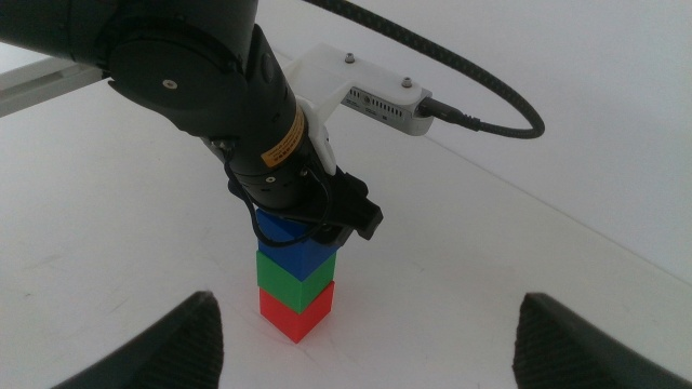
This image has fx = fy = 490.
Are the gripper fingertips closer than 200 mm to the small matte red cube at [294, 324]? Nope.
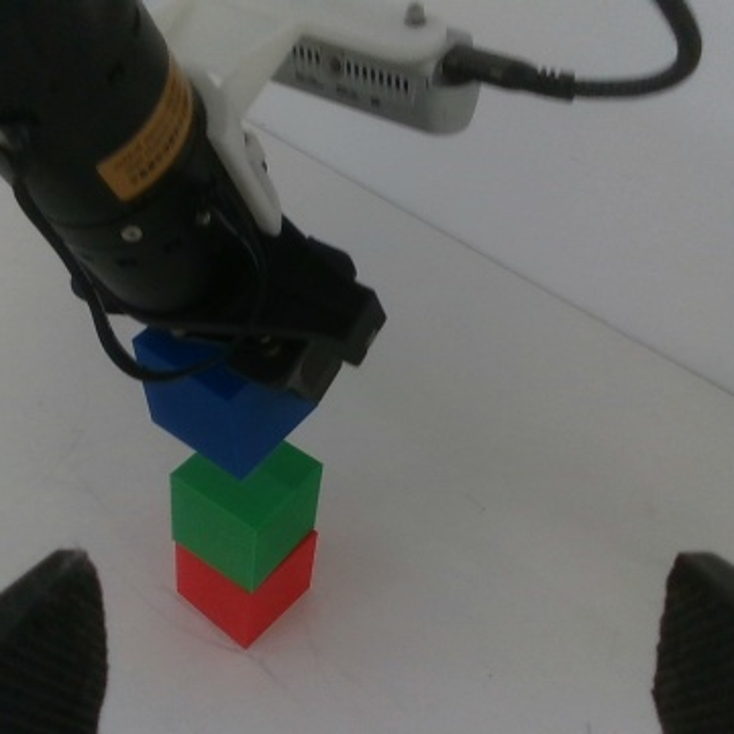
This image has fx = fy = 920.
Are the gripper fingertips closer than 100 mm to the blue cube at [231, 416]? Nope.
